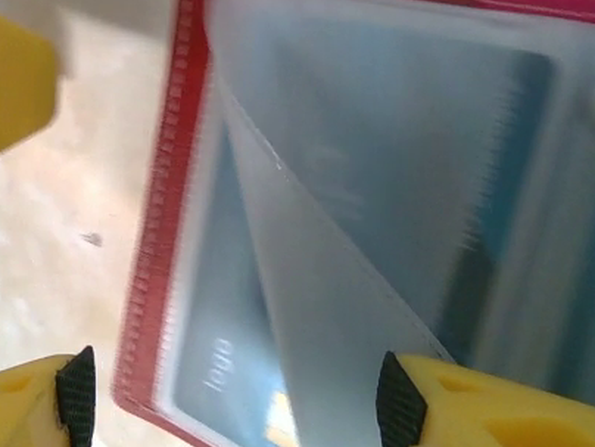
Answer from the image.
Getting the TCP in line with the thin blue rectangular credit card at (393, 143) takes 2.6 centimetres right and 3.3 centimetres up.
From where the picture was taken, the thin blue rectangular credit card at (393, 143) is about 9.6 centimetres away.
